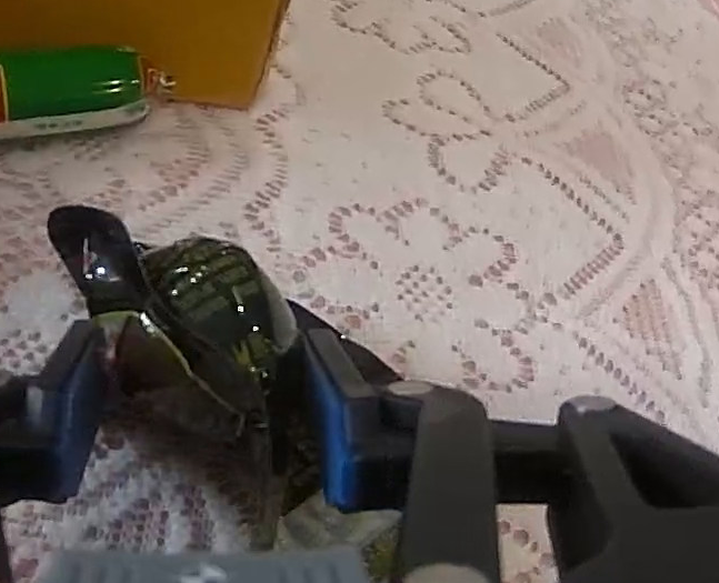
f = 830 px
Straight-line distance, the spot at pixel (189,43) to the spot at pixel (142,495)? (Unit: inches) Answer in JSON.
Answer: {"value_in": 4.6}
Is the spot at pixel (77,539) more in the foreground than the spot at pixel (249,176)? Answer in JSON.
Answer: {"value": true}
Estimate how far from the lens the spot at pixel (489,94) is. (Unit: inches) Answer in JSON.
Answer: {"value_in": 10.6}
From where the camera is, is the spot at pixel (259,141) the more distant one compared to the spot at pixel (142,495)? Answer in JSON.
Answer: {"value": true}
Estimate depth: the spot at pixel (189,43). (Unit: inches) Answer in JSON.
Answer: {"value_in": 8.0}
